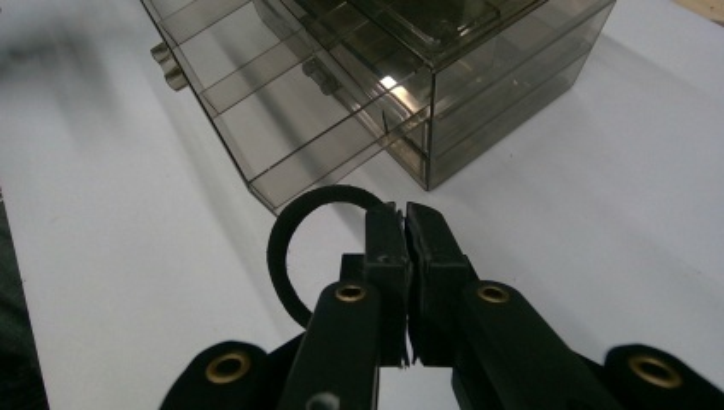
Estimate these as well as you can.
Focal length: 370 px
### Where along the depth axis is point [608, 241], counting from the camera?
Approx. 209 millimetres.

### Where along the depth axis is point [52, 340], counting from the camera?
Approx. 233 millimetres.

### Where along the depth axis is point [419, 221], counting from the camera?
Approx. 92 millimetres.

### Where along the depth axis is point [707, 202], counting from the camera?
Approx. 210 millimetres.

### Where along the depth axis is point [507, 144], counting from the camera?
Approx. 247 millimetres.

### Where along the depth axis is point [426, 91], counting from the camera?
Approx. 161 millimetres.

